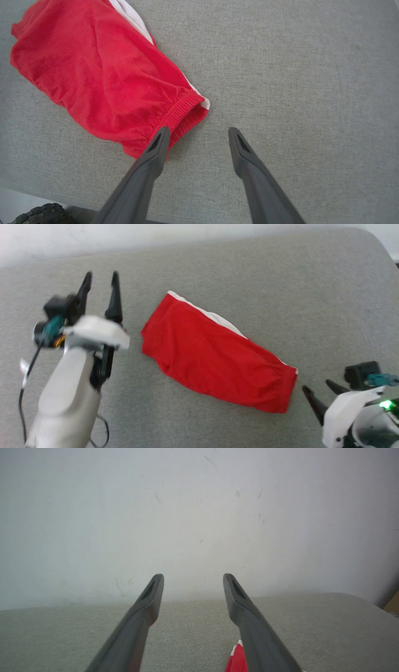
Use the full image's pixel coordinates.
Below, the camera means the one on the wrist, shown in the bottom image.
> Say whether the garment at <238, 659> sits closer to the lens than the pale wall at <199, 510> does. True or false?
true
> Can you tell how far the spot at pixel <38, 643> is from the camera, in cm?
about 23.6 centimetres
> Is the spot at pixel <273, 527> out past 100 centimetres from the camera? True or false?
false
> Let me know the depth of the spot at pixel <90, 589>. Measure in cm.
about 44.2 centimetres
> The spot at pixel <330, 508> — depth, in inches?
about 17.9 inches
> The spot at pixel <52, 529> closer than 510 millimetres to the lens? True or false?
true
